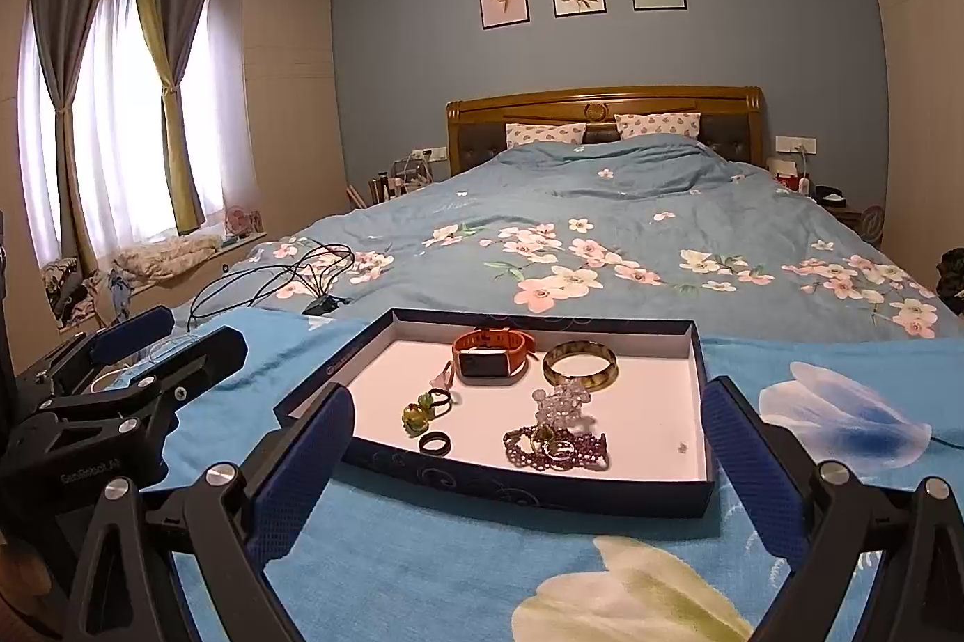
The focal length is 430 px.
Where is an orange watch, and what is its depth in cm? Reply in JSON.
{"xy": [486, 351], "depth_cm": 34.7}
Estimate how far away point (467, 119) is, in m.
2.43
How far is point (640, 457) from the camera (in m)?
0.25
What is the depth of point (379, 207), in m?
1.52
